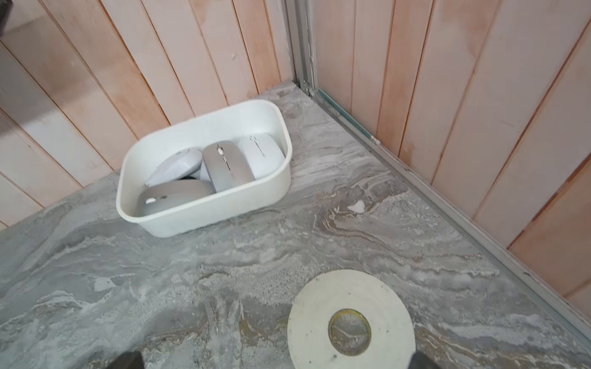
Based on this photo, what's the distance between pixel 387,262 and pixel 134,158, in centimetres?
38.8 cm
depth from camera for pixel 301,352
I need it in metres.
0.271 m
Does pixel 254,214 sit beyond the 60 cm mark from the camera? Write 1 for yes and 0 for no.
0
